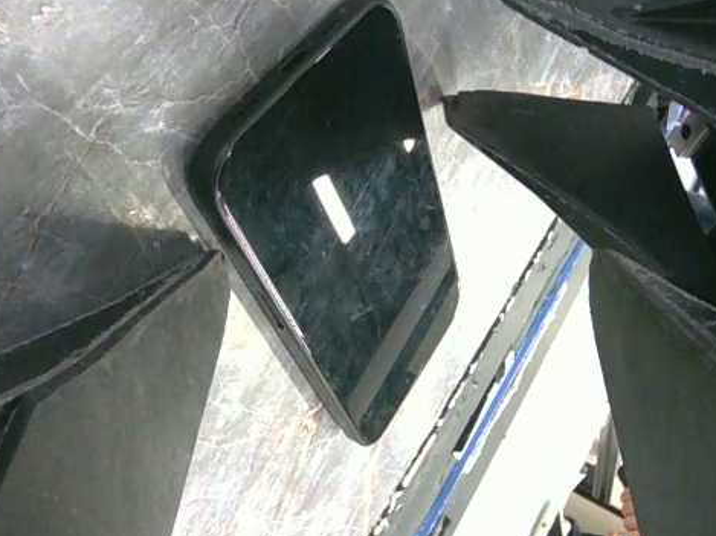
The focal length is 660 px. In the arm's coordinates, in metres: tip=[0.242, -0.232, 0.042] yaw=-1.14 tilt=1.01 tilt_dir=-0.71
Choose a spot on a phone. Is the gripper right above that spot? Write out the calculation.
Phone: pixel (313, 193)
Spot straight below the gripper: (307, 221)
Error right in the picture ≈ 0.003 m
Error up in the picture ≈ 0.006 m
Picture right, in the arm's axes = (cos(yaw), sin(yaw)) = (cos(-1.14), sin(-1.14)) = (0.418, -0.909)
Picture up, in the arm's axes = (-sin(yaw), cos(yaw)) = (0.909, 0.418)
Move = error right × picture right + error up × picture up = 0.003 × (0.418, -0.909) + 0.006 × (0.909, 0.418) = (0.007, 0.000) m
Goal = tip + move = (0.242, -0.232) + (0.007, 0.000) = (0.249, -0.232) m
Length of the move = √(0.007² + 0.000²) = 0.007 m
Lined up (within 0.02 m)? 0.007 < 0.02, so yes
